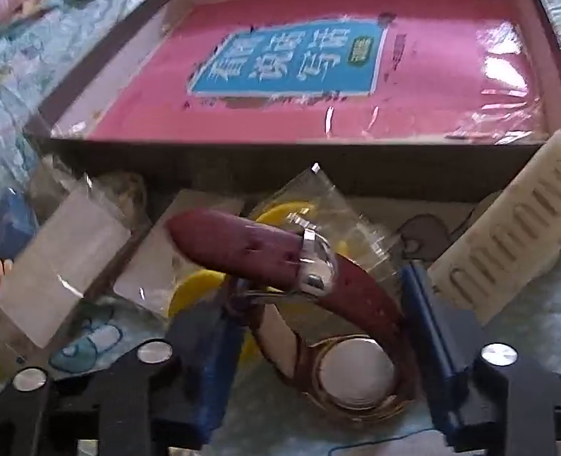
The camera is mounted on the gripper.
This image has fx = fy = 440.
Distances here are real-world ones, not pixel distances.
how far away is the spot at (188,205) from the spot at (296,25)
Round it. ~7 inches
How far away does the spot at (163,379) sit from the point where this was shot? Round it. ~3 inches
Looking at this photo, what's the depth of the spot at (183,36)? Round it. ~13 inches
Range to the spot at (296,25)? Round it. ~11 inches
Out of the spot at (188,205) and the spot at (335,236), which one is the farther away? the spot at (188,205)
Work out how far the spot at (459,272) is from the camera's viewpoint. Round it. ~5 inches
